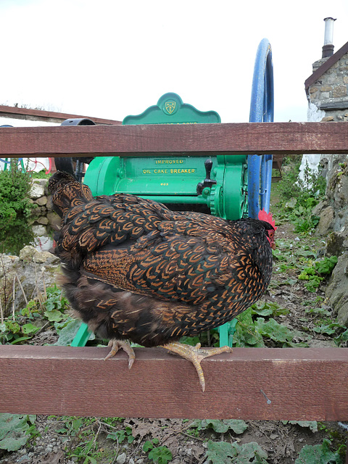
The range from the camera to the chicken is 85 centimeters.
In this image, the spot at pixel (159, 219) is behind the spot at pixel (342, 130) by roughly 13 centimeters.
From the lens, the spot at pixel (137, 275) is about 86 centimeters away.
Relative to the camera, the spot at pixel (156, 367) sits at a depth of 82 centimeters.
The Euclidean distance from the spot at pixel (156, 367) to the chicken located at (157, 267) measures 16 centimeters.
